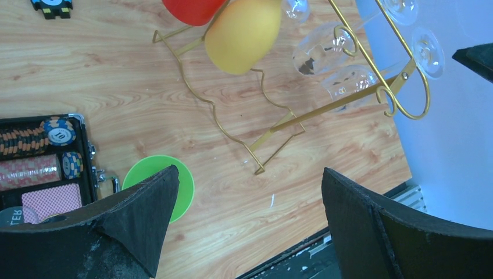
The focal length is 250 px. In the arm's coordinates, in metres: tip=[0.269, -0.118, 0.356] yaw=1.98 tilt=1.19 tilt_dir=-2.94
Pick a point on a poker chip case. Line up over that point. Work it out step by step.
Poker chip case: pixel (48, 168)
Going straight down, the gripper lands at: (160, 193)
Offset right in the image ≈ -0.159 m
Offset up in the image ≈ 0.026 m
Image right, in the arm's axes = (cos(yaw), sin(yaw)) = (cos(1.98), sin(1.98)) = (-0.398, 0.917)
Image up, in the arm's axes = (-sin(yaw), cos(yaw)) = (-0.917, -0.398)
Move = offset right * image right + offset up * image up = -0.159 * (-0.398, 0.917) + 0.026 * (-0.917, -0.398) = (0.039, -0.156) m
Target = tip + move = (0.269, -0.118) + (0.039, -0.156) = (0.308, -0.274) m
Distance to move = sqrt(0.039^2 + (-0.156)^2) = 0.161 m
Lined up to begin with (within 0.02 m)? 0.161 >= 0.02, so no
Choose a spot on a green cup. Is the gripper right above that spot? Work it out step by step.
Green cup: pixel (153, 164)
Going straight down, the gripper lands at: (160, 193)
Offset right in the image ≈ -0.034 m
Offset up in the image ≈ 0.028 m
Image right, in the arm's axes = (cos(yaw), sin(yaw)) = (cos(1.98), sin(1.98)) = (-0.398, 0.917)
Image up, in the arm's axes = (-sin(yaw), cos(yaw)) = (-0.917, -0.398)
Move = offset right * image right + offset up * image up = -0.034 * (-0.398, 0.917) + 0.028 * (-0.917, -0.398) = (-0.012, -0.042) m
Target = tip + move = (0.269, -0.118) + (-0.012, -0.042) = (0.257, -0.160) m
Distance to move = sqrt((-0.012)^2 + (-0.042)^2) = 0.044 m
Lined up (within 0.02 m)? 0.044 >= 0.02, so no
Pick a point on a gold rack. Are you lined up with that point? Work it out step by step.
Gold rack: pixel (389, 85)
Going straight down, the gripper lands at: (160, 193)
Offset right in the image ≈ 0.185 m
Offset up in the image ≈ 0.110 m
Image right, in the arm's axes = (cos(yaw), sin(yaw)) = (cos(1.98), sin(1.98)) = (-0.398, 0.917)
Image up, in the arm's axes = (-sin(yaw), cos(yaw)) = (-0.917, -0.398)
Move = offset right * image right + offset up * image up = 0.185 * (-0.398, 0.917) + 0.110 * (-0.917, -0.398) = (-0.174, 0.126) m
Target = tip + move = (0.269, -0.118) + (-0.174, 0.126) = (0.095, 0.008) m
Distance to move = sqrt((-0.174)^2 + 0.126^2) = 0.215 m
Lined up (within 0.02 m)? 0.215 >= 0.02, so no
